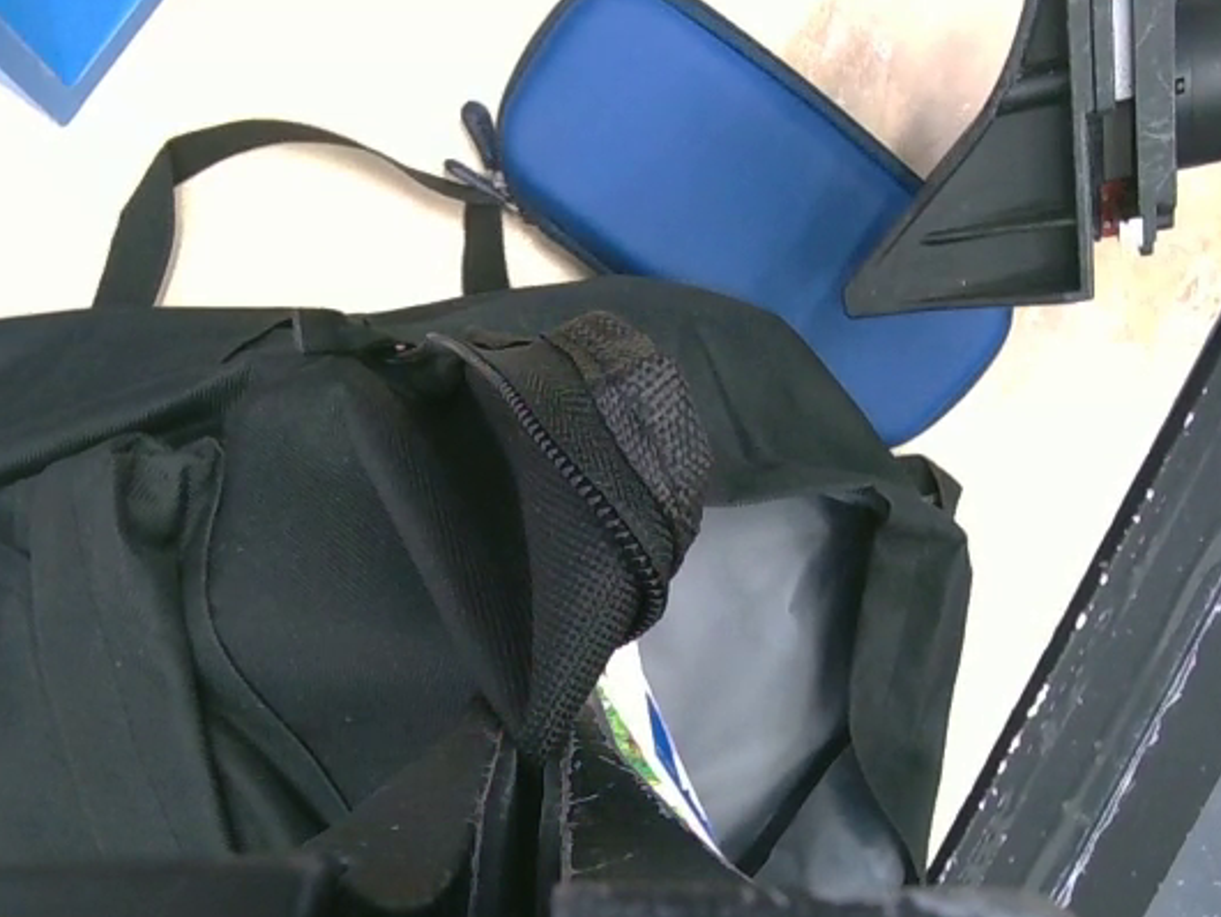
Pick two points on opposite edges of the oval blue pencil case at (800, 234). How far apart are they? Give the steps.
Physical size ≈ 23.2 cm
Edges: (523, 53), (991, 360)
Size in the image = √((991 - 523)² + (360 - 53)²) = 560 px
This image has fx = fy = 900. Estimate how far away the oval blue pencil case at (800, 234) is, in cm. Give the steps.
Depth = focal length · physical size / size in the image = 900 · 23.2 / 560 = 37.3 cm
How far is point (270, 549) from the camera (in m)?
0.271
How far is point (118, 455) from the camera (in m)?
0.283
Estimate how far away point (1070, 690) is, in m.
0.440
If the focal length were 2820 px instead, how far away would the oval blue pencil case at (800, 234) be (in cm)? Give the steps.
Depth = focal length · physical size / size in the image = 2820 · 23.2 / 560 = 116.8 cm
